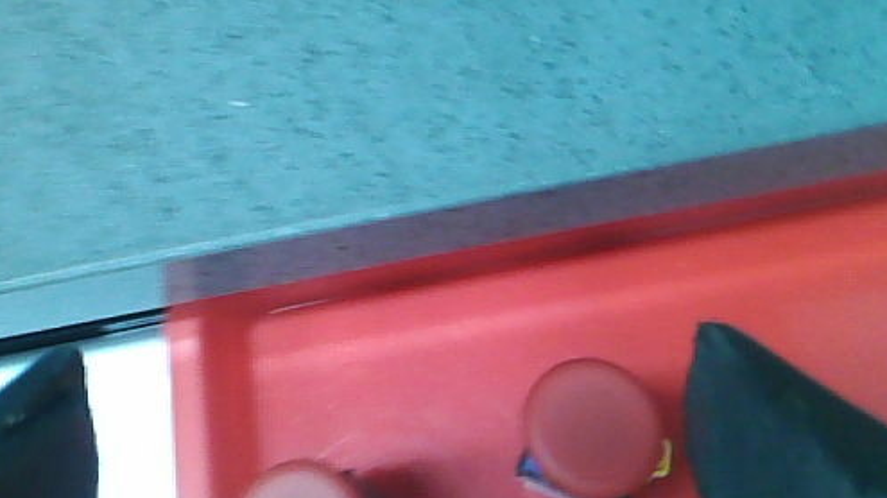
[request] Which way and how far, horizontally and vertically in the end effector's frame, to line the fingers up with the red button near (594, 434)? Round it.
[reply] It's 0.05 meters right and 0.08 meters down.
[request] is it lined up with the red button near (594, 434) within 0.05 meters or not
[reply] No.
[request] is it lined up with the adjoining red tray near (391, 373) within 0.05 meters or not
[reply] No.
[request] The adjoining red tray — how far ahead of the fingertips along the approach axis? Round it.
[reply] Estimated 0.18 meters.
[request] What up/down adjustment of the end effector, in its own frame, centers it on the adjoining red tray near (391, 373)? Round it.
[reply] It's 0.12 meters down.
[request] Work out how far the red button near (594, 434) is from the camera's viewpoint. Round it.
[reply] 0.24 meters from the camera.
